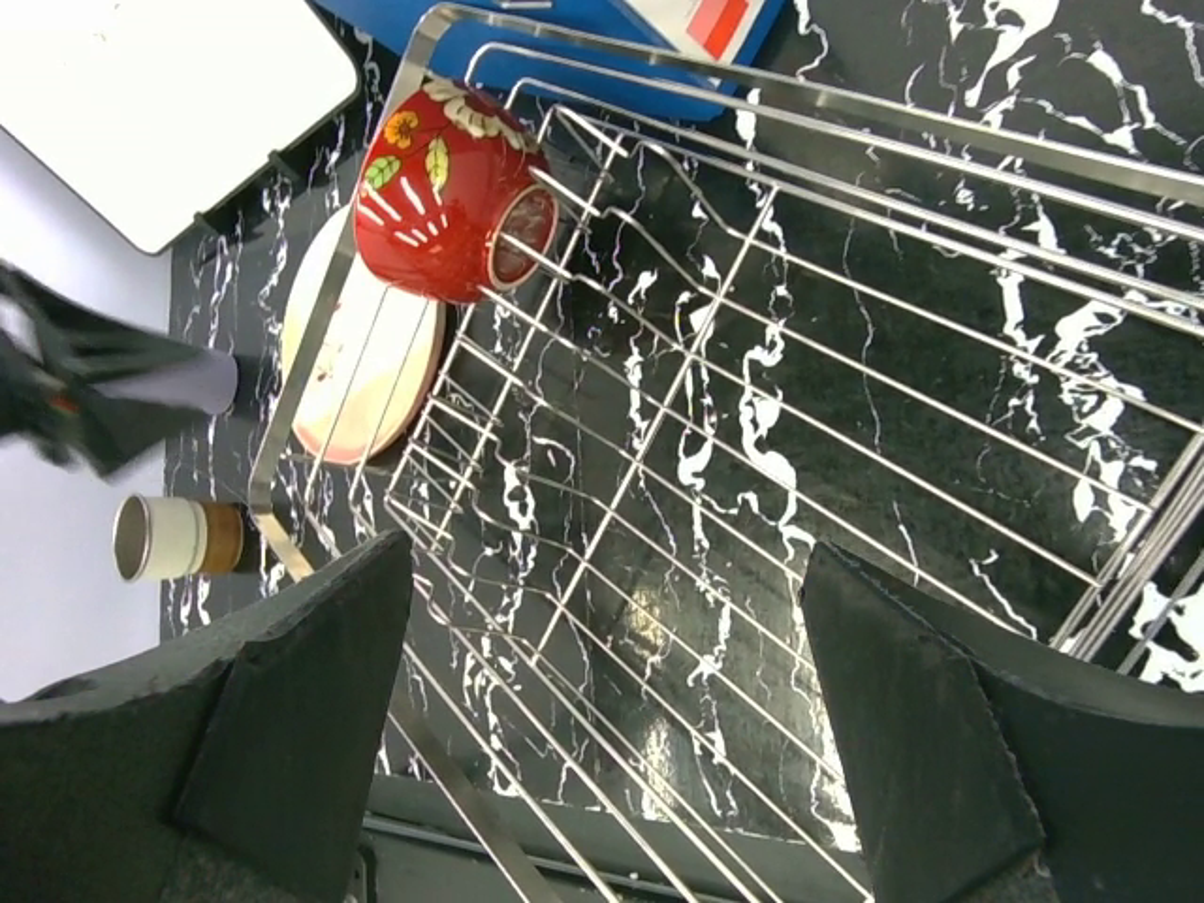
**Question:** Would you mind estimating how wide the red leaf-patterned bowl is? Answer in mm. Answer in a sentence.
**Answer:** The red leaf-patterned bowl is approximately 97 mm in width.

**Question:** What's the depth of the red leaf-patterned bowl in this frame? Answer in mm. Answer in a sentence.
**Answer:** Relative to the camera, the red leaf-patterned bowl sits at a depth of 342 mm.

